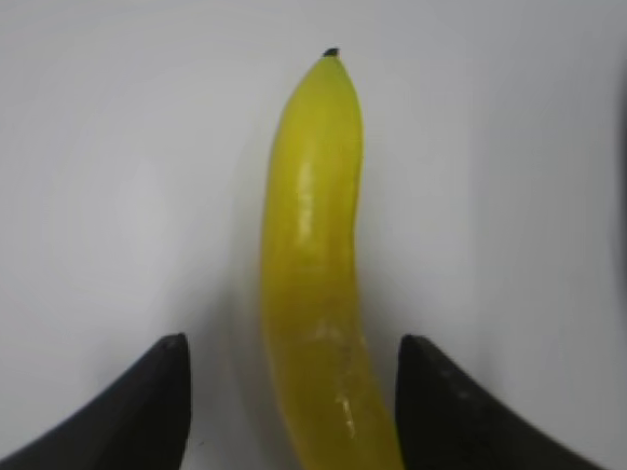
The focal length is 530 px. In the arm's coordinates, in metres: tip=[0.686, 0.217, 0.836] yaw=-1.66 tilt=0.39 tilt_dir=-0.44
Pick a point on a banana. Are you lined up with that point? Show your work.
Banana: at (313, 259)
Spot straight below the gripper: (263, 332)
Gap right in the image ~ 0.009 m
Gap up in the image ~ 0.028 m
Image right, in the arm's axes = (cos(yaw), sin(yaw)) = (cos(-1.66), sin(-1.66)) = (-0.089, -0.996)
Image up, in the arm's axes = (-sin(yaw), cos(yaw)) = (0.996, -0.089)
Move = gap right * image right + gap up * image up = 0.009 * (-0.089, -0.996) + 0.028 * (0.996, -0.089) = (0.027, -0.011) m
Goal = tip + move = (0.686, 0.217) + (0.027, -0.011) = (0.713, 0.206) m
Distance to move = sqrt(0.027**2 + (-0.011)**2) = 0.029 m
Lined up (within 0.02 m)? 0.029 >= 0.02, so no
